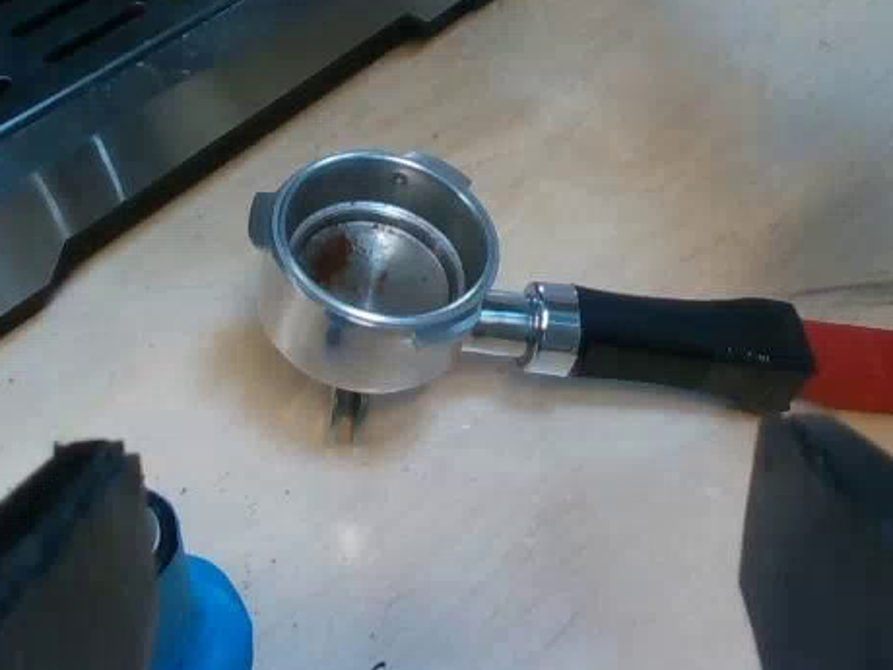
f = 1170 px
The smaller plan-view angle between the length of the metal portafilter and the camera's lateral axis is 5°.
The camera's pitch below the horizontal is 53°.
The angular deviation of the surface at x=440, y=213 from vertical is 19°.
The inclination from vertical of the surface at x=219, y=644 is 47°.
